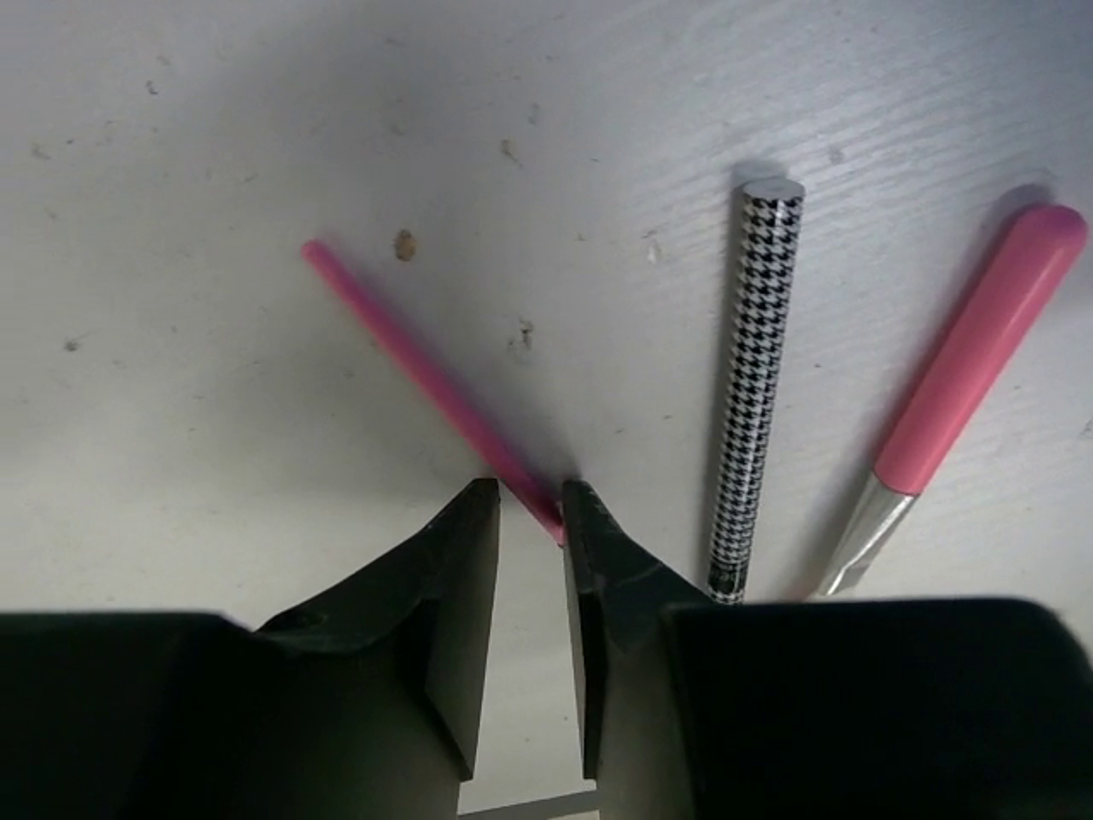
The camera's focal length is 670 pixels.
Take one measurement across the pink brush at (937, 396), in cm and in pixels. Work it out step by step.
Physical span ≈ 1.1 cm
Endpoints: (919, 384), (969, 416)
Span in the image = √((969 − 919)² + (416 − 384)²) = 59 px
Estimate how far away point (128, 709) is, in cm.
3.1
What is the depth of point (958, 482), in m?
0.15
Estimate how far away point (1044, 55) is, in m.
0.10
